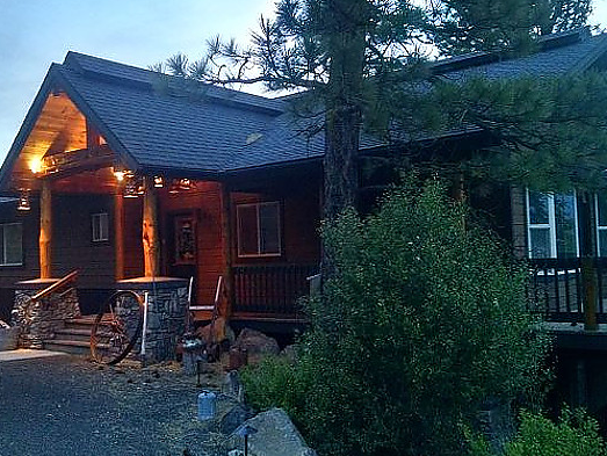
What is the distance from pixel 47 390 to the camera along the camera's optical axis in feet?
28.5

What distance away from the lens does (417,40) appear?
25.6ft

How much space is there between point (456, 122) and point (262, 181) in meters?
4.68

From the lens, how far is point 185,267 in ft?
49.9

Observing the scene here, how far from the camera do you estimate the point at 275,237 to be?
1350 cm

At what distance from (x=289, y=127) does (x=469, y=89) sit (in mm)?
7010

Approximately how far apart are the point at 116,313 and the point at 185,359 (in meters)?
1.84

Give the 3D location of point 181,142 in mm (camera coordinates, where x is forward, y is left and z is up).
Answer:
(12570, 2286, 1611)

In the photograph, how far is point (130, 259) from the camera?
1526 cm

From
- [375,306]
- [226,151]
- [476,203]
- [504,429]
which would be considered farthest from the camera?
[226,151]

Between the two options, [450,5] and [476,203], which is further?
[476,203]

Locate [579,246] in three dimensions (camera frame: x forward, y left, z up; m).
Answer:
(11.83, -4.80, -0.32)

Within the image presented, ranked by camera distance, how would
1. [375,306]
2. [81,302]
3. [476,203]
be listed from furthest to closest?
[81,302] → [476,203] → [375,306]

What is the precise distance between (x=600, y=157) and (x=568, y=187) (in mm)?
613

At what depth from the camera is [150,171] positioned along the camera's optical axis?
1061 cm

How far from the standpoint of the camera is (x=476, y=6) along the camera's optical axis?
783 centimetres

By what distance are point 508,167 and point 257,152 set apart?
5.77m

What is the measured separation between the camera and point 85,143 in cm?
1367

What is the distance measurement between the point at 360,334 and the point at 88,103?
7550 millimetres

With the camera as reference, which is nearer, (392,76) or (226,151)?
(392,76)

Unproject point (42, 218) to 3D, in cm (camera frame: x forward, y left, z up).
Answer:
(1331, 522, 19)

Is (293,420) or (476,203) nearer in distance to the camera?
(293,420)

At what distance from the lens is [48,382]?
30.4 ft
